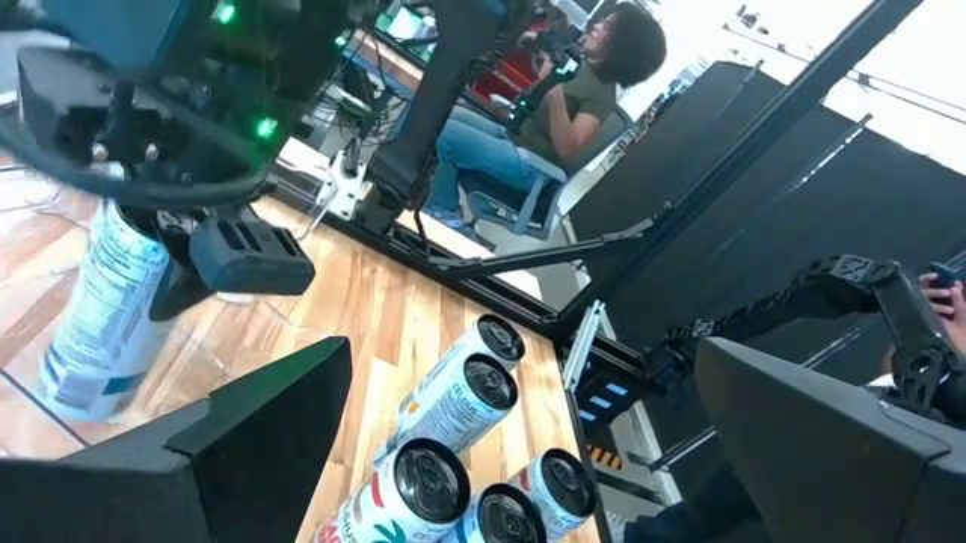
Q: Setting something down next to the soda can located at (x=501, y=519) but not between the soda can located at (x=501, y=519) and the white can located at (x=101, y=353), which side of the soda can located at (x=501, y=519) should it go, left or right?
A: Right
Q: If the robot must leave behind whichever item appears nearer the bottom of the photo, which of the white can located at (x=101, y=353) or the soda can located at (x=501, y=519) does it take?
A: The white can
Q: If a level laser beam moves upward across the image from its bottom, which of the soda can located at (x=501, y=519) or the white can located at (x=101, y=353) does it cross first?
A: The soda can
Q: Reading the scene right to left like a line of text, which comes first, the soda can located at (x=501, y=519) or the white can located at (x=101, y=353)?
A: The soda can
